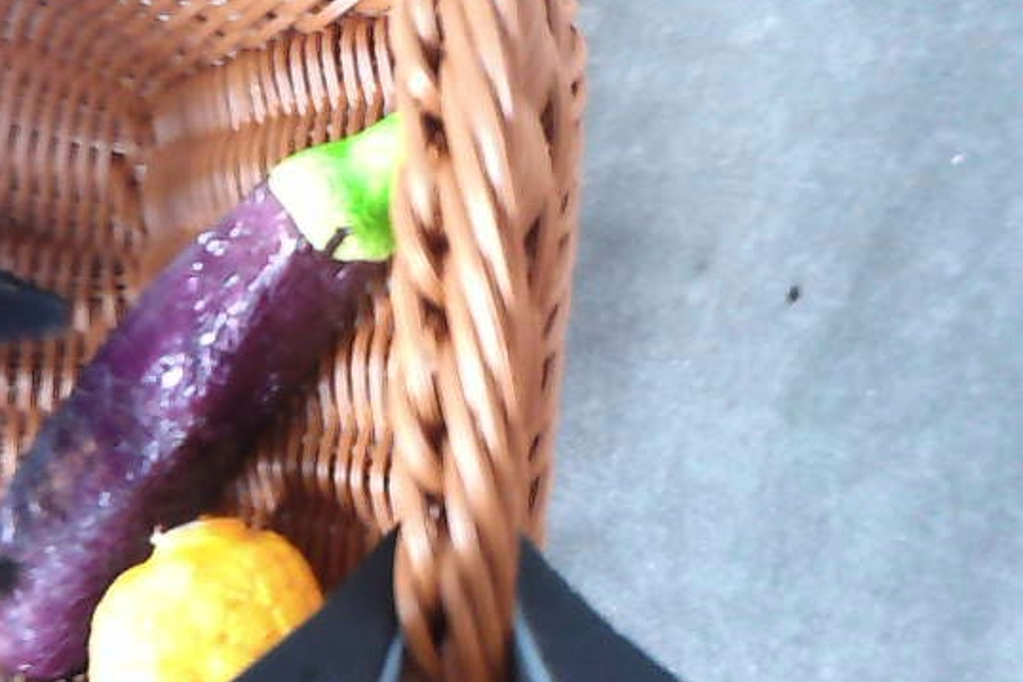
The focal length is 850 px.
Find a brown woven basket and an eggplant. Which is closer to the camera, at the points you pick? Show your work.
Brown woven basket: pixel (88, 80), depth ≈ 23.0 cm
Eggplant: pixel (234, 323), depth ≈ 17.4 cm
Comparison: 17.4 < 23.0
Answer: eggplant
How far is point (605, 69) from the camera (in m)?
0.240
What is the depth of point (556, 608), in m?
0.098
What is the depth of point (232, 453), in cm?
19.3
